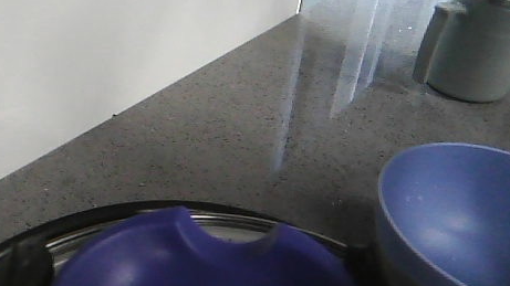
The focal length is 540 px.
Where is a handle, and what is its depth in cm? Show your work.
Location: (448, 9)
Opposite edges: (413, 72), (455, 2)
Span in pixels = √((455 - 413)² + (72 - 2)²) = 82 px
Actual span ≈ 7.8 cm
Distance from the camera = focal length · actual span / span in pixels = 540 · 7.8 / 82 = 51.4 cm
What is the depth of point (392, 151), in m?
0.483
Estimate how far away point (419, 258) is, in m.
0.296
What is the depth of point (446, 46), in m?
0.549
